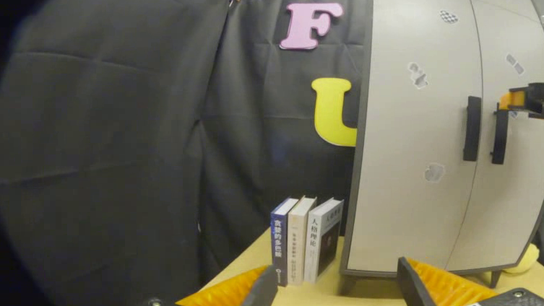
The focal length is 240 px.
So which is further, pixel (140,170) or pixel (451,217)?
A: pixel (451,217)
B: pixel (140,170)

B

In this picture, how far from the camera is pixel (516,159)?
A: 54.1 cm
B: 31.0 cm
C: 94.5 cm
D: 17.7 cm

B

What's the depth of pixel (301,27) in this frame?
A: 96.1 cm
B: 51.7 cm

A

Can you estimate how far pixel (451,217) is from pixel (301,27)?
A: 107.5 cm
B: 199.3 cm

A

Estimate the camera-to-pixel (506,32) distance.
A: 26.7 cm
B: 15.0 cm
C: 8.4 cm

A

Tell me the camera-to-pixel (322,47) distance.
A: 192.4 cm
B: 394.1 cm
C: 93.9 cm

C

